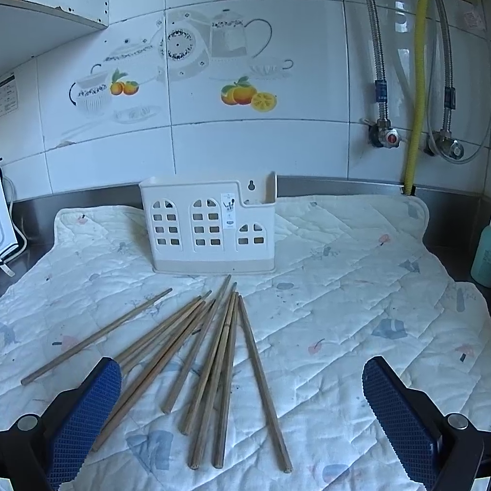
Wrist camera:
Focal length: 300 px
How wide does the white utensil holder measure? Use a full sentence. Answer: The white utensil holder measures 19 centimeters across.
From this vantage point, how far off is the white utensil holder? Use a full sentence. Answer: The white utensil holder has a depth from the camera of 41 centimeters.
